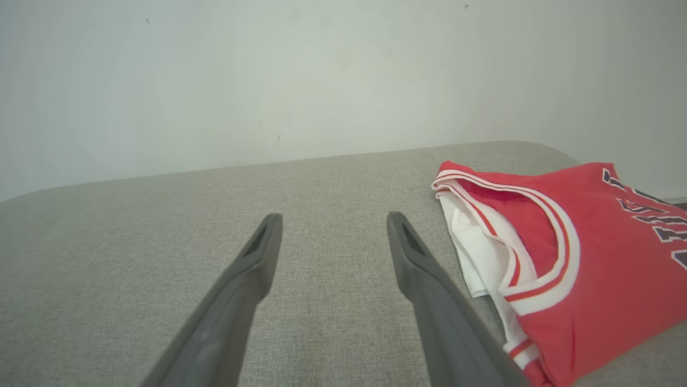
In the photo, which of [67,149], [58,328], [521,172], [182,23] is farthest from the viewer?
[67,149]

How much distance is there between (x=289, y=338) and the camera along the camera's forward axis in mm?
177

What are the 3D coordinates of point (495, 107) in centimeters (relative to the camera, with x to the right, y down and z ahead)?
(31.6, -22.0, 54.4)

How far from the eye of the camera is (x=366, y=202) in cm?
29.3

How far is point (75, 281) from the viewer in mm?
233

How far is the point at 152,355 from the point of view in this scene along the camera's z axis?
0.175 m

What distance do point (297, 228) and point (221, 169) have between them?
270 mm

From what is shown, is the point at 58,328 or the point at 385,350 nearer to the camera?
the point at 385,350

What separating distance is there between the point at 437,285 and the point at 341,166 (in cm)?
33.0

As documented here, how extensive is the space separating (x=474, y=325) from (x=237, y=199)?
31.6 cm

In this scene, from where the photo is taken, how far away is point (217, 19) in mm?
463

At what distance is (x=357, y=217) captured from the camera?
0.270 m

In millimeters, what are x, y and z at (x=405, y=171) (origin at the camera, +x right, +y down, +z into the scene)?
(82, -57, 355)

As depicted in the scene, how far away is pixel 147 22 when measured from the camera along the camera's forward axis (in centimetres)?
46.3

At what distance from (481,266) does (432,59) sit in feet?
1.502

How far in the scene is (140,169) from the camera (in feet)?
1.992

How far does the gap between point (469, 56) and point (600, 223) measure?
1.441ft

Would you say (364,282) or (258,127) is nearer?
(364,282)

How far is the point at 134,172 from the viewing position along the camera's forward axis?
2.000 feet

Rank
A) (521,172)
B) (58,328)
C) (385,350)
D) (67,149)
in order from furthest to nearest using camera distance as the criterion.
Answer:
(67,149) > (521,172) > (58,328) > (385,350)

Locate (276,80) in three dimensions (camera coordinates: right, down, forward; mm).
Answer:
(-135, -262, 516)

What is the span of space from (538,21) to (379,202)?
0.496m

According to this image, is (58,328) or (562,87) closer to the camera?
(58,328)
